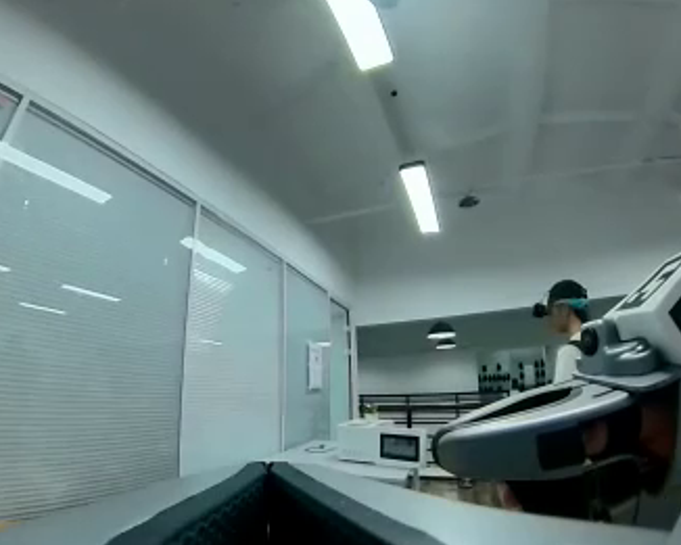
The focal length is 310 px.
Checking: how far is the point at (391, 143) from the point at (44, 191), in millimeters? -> roughly 2915 mm
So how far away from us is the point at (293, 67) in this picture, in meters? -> roughly 2.276 m
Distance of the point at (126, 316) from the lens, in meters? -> roughly 1.234 m
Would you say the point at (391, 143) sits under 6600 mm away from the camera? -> yes
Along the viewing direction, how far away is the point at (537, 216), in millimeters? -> roughly 4212 mm
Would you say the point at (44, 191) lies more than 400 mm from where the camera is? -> yes
